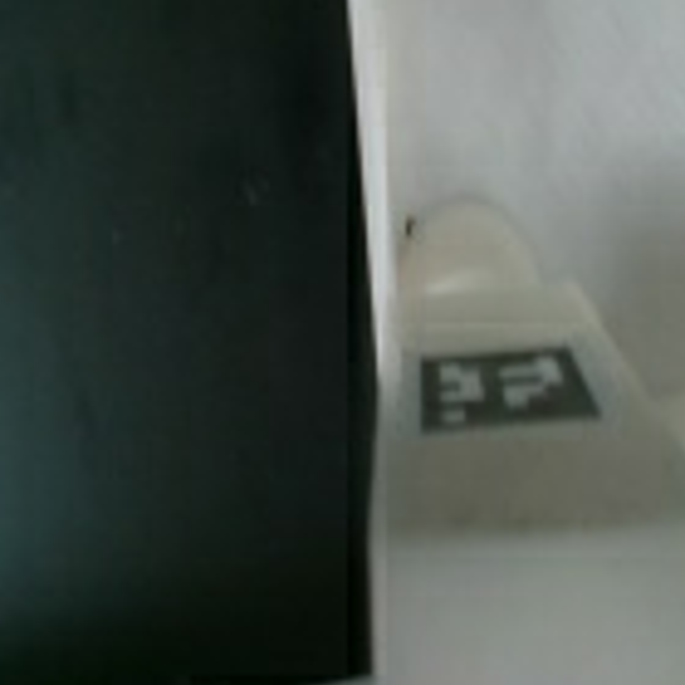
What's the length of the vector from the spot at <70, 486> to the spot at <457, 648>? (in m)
0.126m
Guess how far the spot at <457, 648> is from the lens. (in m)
0.067m
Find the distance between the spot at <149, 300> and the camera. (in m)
0.165m
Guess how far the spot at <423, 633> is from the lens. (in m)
0.067m
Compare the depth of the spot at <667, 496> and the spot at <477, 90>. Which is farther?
The spot at <477, 90>
